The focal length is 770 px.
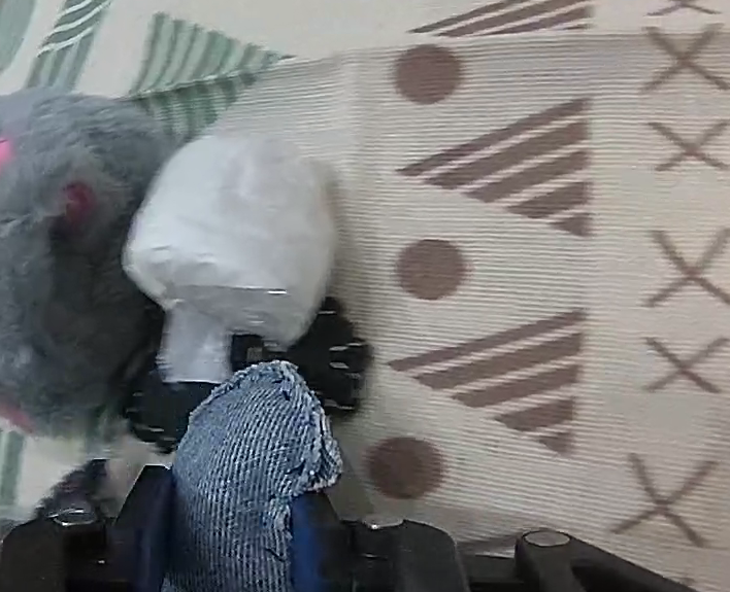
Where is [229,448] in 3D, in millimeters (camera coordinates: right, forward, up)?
(-23, 132, -27)

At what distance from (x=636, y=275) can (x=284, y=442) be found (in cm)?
8.1

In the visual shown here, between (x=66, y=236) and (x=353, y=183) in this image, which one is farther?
(x=353, y=183)

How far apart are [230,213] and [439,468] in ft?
0.237

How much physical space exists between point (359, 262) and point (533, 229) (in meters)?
0.044

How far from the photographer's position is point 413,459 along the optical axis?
0.171 meters

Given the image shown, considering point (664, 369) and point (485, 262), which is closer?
point (664, 369)

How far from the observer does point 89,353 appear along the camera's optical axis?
183 mm

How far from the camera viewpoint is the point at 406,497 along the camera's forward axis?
0.169m

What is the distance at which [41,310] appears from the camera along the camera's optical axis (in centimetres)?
16.8

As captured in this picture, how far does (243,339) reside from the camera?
0.175 m

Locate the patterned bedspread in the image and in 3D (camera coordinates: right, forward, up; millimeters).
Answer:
(674, 138), at (68, 156, 33)

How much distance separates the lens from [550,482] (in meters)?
0.154

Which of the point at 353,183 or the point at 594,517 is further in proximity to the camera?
the point at 353,183

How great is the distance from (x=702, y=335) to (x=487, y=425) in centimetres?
5.1

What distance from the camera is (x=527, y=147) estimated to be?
0.562ft

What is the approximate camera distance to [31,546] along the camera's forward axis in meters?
0.083

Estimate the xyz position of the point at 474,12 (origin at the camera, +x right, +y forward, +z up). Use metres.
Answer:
(0.030, 0.186, 0.071)
